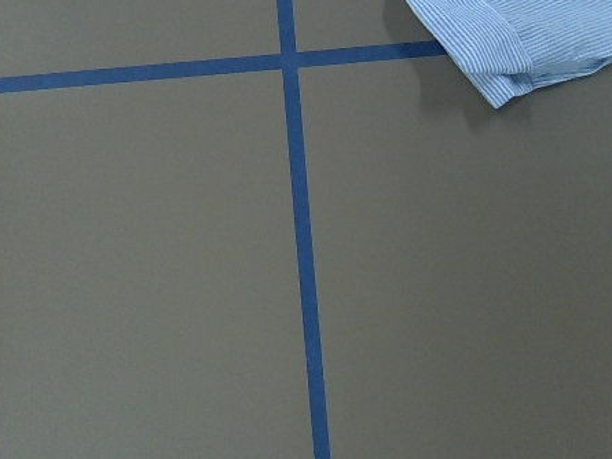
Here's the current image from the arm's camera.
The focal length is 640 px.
(1) Now find how far the cuff seen at (469,18) is from point (252,157). A rough figure will do.
Solution: 157 millimeters.
(2) From this vantage point, how far off is point (138,0)? A rough figure will do.
Solution: 397 millimeters.
(3) Has point (407,325) got more than 800 millimeters of space between it and the camera? Answer yes or no.
Solution: No.
(4) How far do you reckon point (138,0) is from point (266,219)? A rough figure will do.
Solution: 161 millimeters.
(5) Point (559,209) is how far from the camera? A rough figure will do.
Solution: 400 millimeters.
(6) How far away from the viewer does the cuff seen at (469,18) sit? A rough figure will do.
Solution: 383 millimeters.
(7) Give me the direct distance from point (559,209) to point (272,0). A rough figure will do.
Solution: 221 millimeters.
